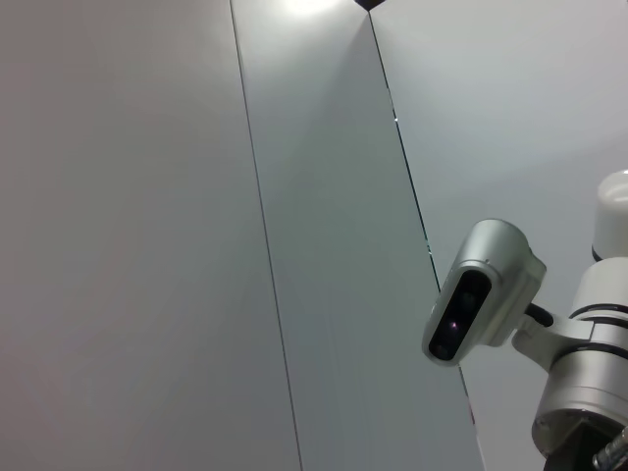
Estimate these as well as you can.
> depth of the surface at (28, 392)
approx. 0.422 m
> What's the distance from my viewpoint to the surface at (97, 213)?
approx. 0.518 m
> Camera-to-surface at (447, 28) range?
approx. 1.030 m
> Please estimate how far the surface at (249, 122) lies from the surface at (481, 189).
approx. 0.409 m
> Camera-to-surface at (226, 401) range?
approx. 0.553 m
